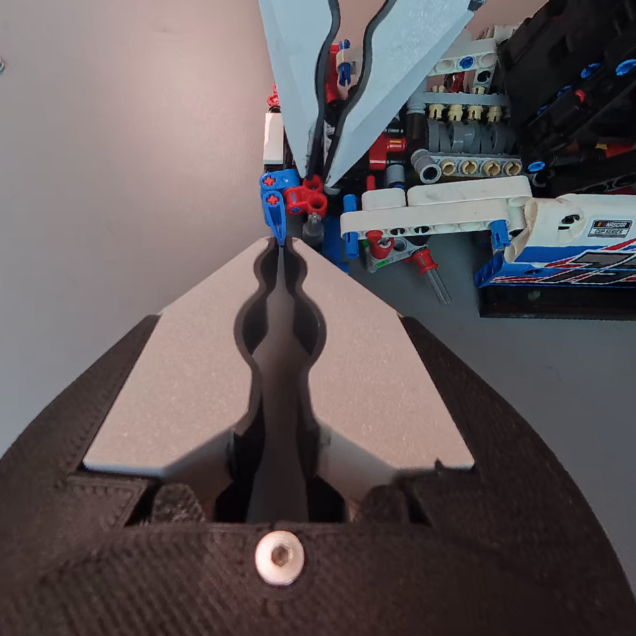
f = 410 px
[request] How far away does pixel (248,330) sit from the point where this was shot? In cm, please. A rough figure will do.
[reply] 10 centimetres
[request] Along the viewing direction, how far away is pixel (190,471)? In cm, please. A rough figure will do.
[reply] 7 centimetres
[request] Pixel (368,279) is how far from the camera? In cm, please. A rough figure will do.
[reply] 17 centimetres
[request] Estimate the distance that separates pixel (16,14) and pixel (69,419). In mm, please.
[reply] 257 millimetres
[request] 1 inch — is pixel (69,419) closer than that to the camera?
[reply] no
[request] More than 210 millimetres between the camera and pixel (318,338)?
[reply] no
